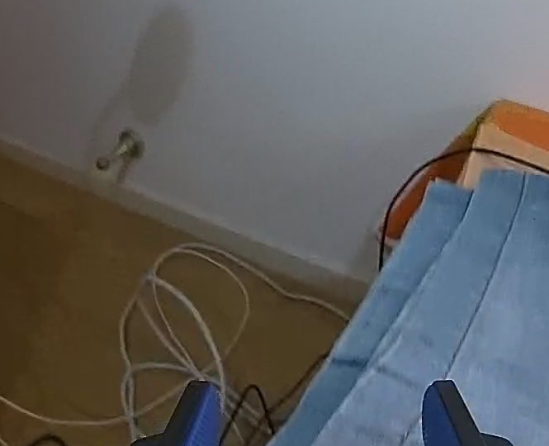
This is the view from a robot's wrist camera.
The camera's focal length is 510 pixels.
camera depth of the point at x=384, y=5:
17.1 in
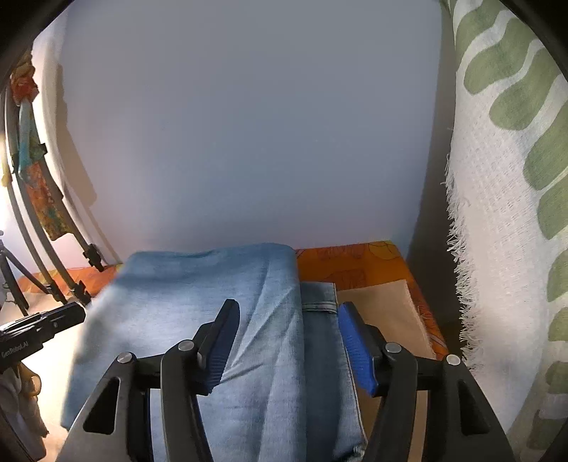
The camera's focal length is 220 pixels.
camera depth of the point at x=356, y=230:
10.3 in
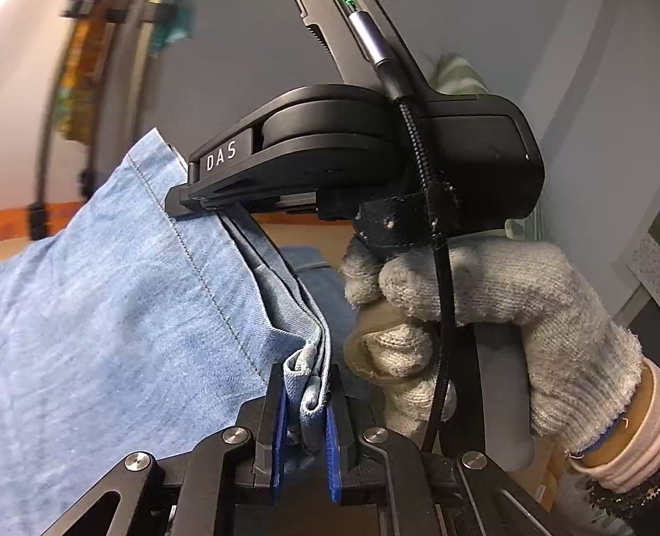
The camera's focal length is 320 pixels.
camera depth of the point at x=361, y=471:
2.6 in
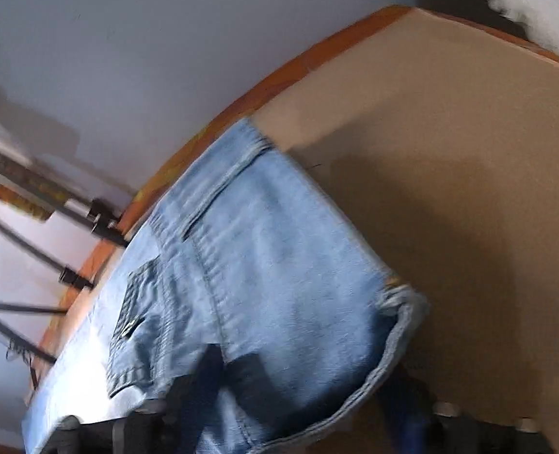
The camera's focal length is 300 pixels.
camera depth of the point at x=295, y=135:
9.3 in
